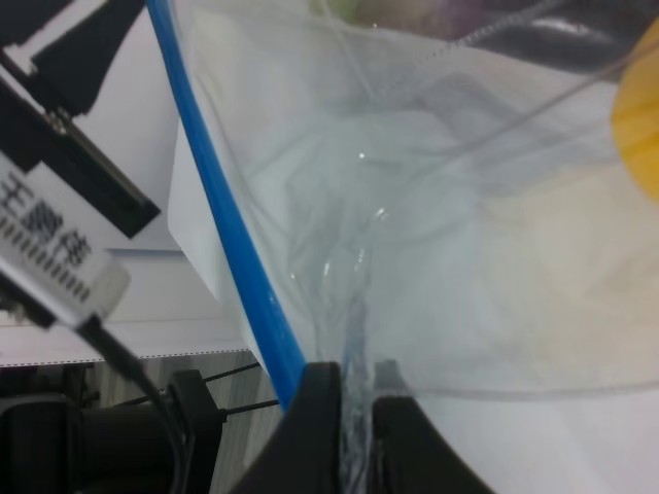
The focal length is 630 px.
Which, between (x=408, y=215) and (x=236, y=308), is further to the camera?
(x=236, y=308)

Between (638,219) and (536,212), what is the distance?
47 millimetres

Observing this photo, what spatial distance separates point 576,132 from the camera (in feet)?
0.947

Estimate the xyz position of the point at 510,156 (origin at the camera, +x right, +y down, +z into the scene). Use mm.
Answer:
(89, -46, 315)

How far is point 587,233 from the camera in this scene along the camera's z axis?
0.280m

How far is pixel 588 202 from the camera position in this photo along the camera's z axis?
0.920 feet

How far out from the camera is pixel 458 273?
12.75 inches

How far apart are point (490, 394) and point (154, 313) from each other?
106.9 cm

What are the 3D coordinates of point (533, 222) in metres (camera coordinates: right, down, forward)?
(0.096, -0.012, 0.299)

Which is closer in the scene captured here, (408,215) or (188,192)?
(408,215)

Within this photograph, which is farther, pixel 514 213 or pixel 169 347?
pixel 169 347

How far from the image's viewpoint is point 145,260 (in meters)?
1.213

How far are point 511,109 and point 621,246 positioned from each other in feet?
0.295

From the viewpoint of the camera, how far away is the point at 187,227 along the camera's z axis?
778 millimetres

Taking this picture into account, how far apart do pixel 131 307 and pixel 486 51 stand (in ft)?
3.538

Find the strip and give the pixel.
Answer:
(221, 216)

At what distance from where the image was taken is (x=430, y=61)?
1.158 ft

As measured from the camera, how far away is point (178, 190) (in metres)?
0.815
